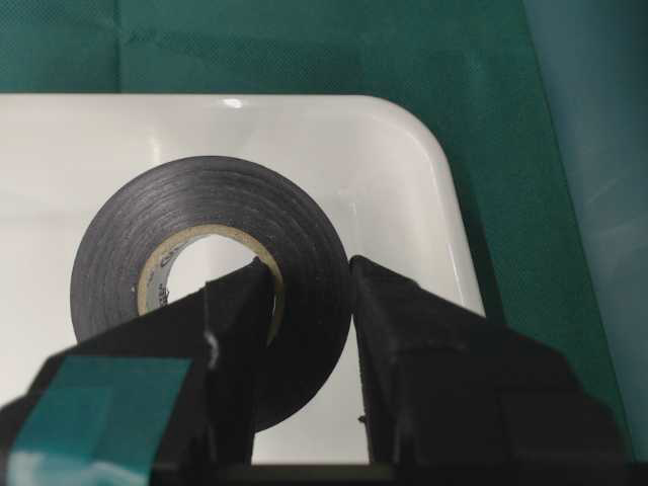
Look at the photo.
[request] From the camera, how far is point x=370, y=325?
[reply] 11.7 cm.
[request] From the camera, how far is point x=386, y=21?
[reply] 31.6 cm.
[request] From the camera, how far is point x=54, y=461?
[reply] 7.7 cm.
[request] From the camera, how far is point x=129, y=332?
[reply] 9.8 cm.
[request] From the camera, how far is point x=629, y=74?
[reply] 31.6 cm.
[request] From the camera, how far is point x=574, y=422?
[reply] 7.9 cm.
